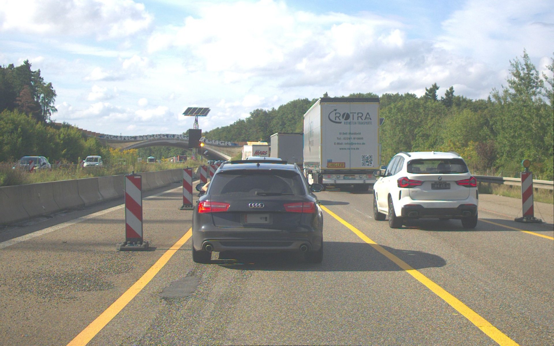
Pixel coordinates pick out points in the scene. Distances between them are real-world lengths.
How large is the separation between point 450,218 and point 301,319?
38.4 feet

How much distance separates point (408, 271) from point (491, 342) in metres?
5.20

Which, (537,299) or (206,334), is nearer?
(206,334)

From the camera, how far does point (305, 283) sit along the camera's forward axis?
11993 millimetres

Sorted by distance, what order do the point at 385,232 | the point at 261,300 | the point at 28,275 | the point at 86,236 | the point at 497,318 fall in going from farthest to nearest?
the point at 385,232
the point at 86,236
the point at 28,275
the point at 261,300
the point at 497,318

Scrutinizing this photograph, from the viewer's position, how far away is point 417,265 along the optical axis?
14.2 meters

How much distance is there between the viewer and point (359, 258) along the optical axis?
15.1 metres

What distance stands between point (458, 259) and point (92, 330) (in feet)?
25.3

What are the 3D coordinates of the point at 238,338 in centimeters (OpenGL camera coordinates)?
(-31, -144, -847)

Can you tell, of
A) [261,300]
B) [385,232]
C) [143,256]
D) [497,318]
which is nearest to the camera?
[497,318]

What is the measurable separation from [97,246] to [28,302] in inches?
234

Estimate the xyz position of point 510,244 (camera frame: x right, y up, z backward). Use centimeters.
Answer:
(419, -133, -1756)

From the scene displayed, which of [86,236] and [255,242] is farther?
[86,236]

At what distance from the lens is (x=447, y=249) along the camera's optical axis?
16.6 metres

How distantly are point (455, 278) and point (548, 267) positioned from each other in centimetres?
216

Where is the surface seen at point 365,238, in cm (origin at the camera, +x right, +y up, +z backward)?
(171, -131, -1881)

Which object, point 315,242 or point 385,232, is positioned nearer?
point 315,242

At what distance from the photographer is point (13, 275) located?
12614 mm

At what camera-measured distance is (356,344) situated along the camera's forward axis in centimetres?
814

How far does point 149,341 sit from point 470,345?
2644 millimetres

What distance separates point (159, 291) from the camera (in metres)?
11.3

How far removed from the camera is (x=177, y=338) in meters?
8.38

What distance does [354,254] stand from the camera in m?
15.7
